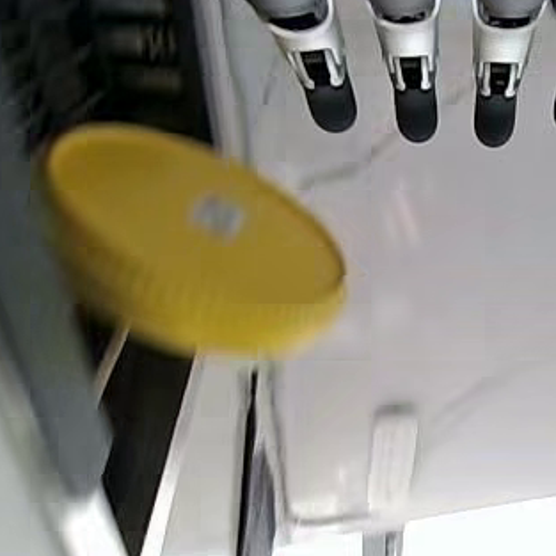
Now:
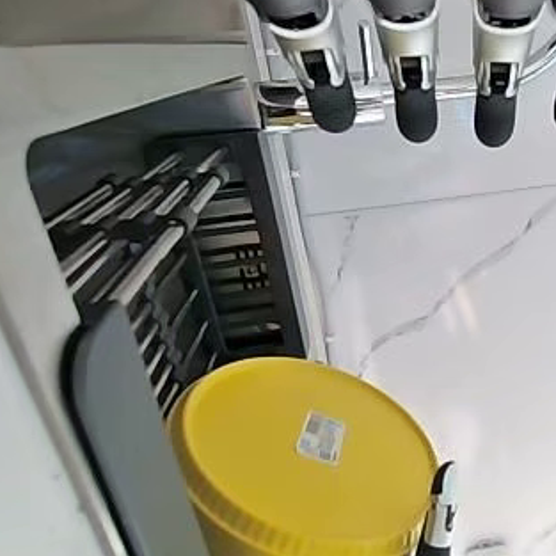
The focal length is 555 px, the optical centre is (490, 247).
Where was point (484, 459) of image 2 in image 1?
[404, 331]
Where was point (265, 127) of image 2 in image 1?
out of view
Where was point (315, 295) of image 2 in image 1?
[234, 117]
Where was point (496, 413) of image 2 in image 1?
[421, 279]
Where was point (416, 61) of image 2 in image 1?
on the gripper
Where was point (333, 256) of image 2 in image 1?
[257, 75]
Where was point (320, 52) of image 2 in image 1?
on the gripper
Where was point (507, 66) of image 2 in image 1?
on the gripper
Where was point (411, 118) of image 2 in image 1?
on the gripper
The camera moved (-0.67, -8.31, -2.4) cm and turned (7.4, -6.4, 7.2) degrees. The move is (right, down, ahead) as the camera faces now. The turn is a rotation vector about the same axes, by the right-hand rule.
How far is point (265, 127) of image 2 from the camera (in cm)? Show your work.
In image 1: out of view, so can't triangulate
Depth ≈ 43.8 cm
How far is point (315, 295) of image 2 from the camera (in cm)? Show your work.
In image 1: (234, 117)
Lens distortion: small
Corrected for the turn = (234, 117) rotated by (-7.4, 6.4, -7.2) degrees = (301, 222)
Disparity in y = 222 − 295 = -73 px
Pixels from centre = 222 − 247 = -25 px
Depth = (focal length × move down − pixels from centre × move ahead) ÷ disparity = (555 × (-8.31) − (-25) × (-2.4)) ÷ (-73) = (-4612.05 − 60) ÷ (-73) = -4672.05 ÷ (-73) = 64.0 cm
